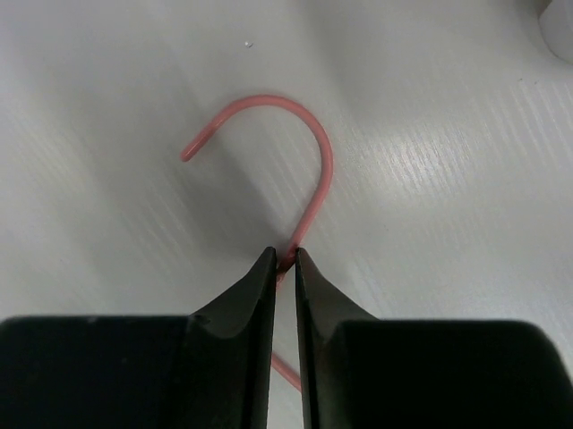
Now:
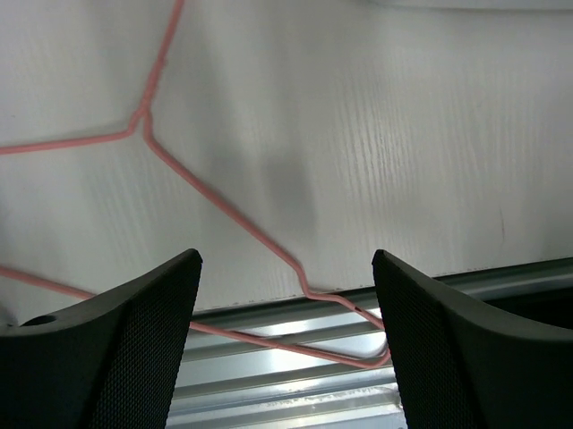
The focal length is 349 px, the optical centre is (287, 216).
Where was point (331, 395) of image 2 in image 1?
out of view
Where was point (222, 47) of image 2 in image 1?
[385, 197]
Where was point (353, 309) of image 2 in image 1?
out of view
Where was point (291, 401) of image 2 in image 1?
out of view
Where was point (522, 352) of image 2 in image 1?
on the gripper
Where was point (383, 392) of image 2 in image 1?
out of view
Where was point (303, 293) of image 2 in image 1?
out of view
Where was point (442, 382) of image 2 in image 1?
on the gripper
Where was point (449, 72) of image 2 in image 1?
out of view
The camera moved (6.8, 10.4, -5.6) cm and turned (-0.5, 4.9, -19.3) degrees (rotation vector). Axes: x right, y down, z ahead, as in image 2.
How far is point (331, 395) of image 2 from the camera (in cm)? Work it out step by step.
Match in image 1: out of view, so can't triangulate
Depth ≈ 25.3 cm
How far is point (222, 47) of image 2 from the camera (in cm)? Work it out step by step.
Match in image 1: (385, 197)
Lens distortion: small
With the camera's turn undone = (385, 197) rotated by (0.5, -4.9, 19.3) degrees = (355, 222)
Parallax in y = 222 − 47 = 175 px
Pixels from centre = 222 − 216 = 6 px
Depth = (focal length × move down − pixels from centre × move ahead) / parallax = (349 × 10.4 − 6 × (-5.6)) / 175 = (3629.6 − (-33.6)) / 175 = 3663.2 / 175 = 20.9 cm
